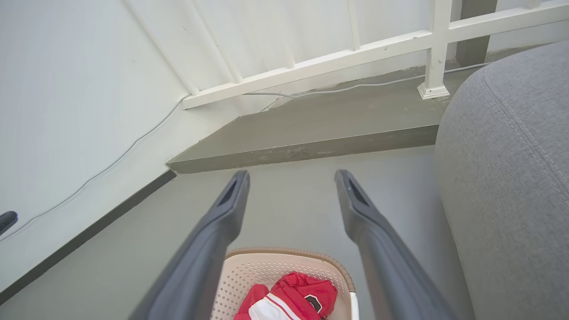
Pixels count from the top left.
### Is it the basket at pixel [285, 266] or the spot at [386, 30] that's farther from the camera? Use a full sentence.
Comparing how far the basket at pixel [285, 266] and the spot at [386, 30] are from the camera, the farther is the spot at [386, 30].

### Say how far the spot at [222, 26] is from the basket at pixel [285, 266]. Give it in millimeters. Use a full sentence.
A string stretched from the spot at [222, 26] to the basket at pixel [285, 266] would measure 826mm.

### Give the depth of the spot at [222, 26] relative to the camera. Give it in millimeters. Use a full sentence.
The estimated depth of the spot at [222, 26] from the camera is 794mm.

